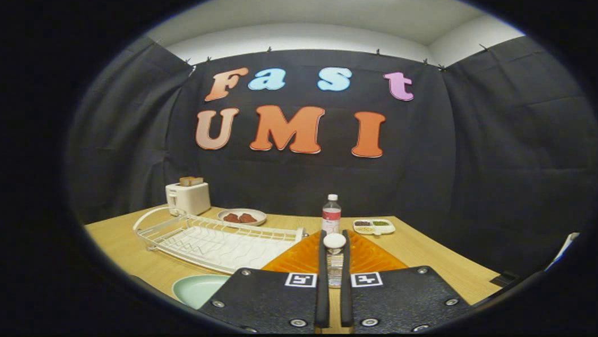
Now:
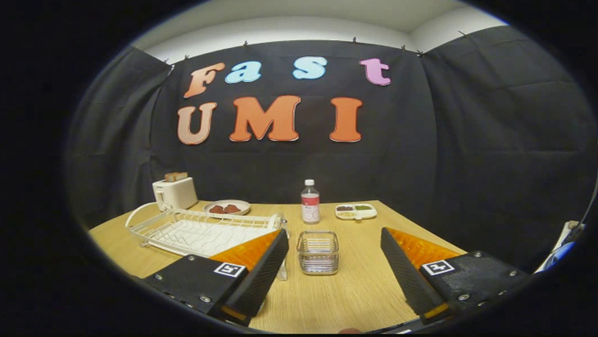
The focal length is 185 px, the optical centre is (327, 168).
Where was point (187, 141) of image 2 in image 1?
[205, 146]
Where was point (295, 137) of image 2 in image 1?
[317, 149]
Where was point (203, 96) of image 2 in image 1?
[225, 101]
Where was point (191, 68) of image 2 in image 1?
[213, 71]
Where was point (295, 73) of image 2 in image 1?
[320, 84]
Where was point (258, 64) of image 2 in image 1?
[282, 72]
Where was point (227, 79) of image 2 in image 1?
[251, 85]
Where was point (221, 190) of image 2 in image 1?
[237, 198]
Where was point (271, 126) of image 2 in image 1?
[293, 137]
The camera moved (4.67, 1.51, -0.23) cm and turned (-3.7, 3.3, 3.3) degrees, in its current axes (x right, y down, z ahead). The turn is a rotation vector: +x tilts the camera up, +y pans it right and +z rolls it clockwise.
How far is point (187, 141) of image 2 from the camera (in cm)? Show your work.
In image 1: (205, 146)
Lens distortion: too large to triangulate
Estimated depth ≈ 80.1 cm
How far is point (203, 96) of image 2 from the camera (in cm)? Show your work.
In image 1: (225, 101)
Lens distortion: too large to triangulate
Estimated depth ≈ 78.6 cm
